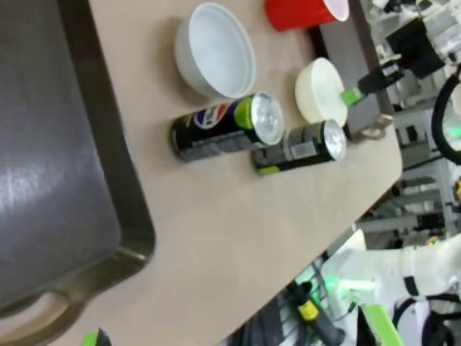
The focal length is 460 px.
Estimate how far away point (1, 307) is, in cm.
32.8
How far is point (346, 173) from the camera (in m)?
0.918
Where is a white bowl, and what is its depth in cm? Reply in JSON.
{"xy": [215, 62], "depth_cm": 56.9}
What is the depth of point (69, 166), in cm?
41.1
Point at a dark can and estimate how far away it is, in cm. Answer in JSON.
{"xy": [249, 122], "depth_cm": 43.7}
